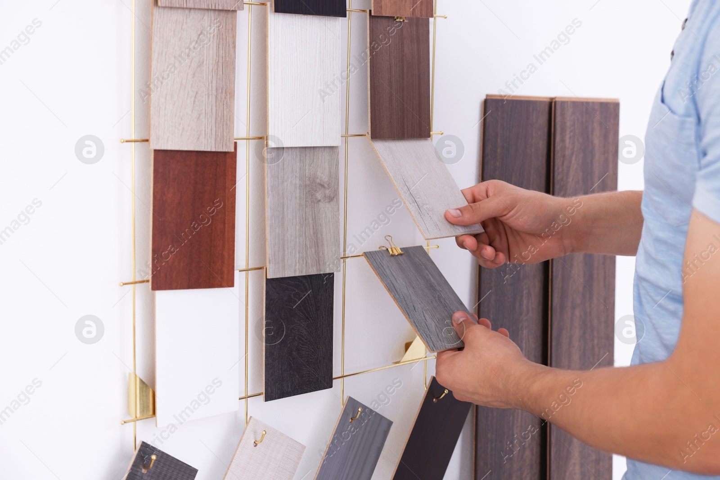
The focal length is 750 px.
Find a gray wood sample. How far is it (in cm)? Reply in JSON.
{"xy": [192, 80], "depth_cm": 83.1}
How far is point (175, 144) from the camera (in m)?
0.827
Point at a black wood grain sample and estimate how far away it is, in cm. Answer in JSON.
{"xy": [299, 334], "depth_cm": 94.1}
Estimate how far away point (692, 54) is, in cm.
61.5
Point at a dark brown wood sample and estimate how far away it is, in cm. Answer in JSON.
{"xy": [194, 219], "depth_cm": 85.5}
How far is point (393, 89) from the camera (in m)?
0.956
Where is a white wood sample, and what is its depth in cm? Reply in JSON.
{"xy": [196, 352], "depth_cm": 87.9}
